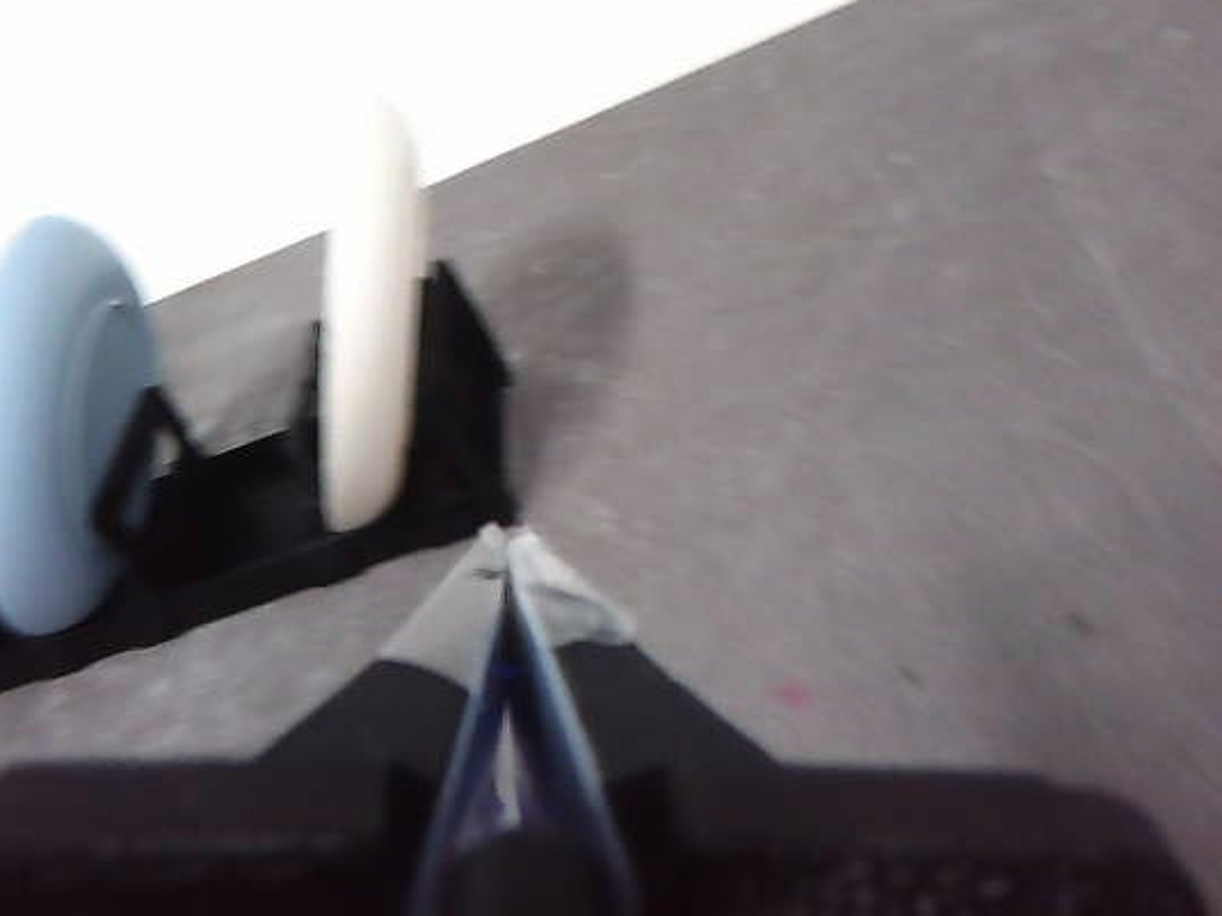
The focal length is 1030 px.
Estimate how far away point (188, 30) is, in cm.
74.9
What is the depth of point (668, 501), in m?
0.426
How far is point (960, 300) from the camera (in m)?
0.443
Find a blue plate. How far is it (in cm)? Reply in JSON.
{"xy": [62, 368], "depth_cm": 43.0}
